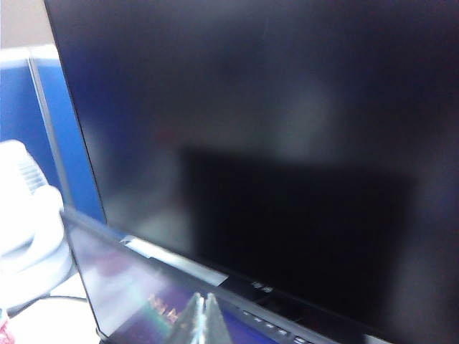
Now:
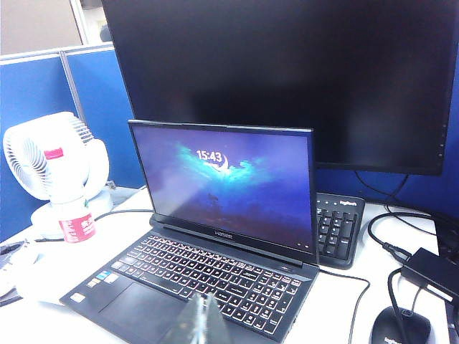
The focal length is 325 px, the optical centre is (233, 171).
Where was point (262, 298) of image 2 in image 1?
out of view
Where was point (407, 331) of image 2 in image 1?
out of view
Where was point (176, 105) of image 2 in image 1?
[143, 175]
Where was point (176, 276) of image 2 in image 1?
out of view
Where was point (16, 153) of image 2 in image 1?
out of view
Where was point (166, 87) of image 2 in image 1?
[130, 148]
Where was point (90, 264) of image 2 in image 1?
out of view
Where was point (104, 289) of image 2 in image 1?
out of view
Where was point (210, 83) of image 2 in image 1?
[192, 159]
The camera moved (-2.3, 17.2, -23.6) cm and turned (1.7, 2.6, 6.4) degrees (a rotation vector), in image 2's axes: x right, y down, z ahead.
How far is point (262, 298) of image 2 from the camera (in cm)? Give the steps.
Match in image 1: out of view, so can't triangulate
Depth ≈ 48.5 cm
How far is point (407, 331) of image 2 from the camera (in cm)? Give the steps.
Match in image 1: out of view, so can't triangulate
Depth ≈ 38.9 cm
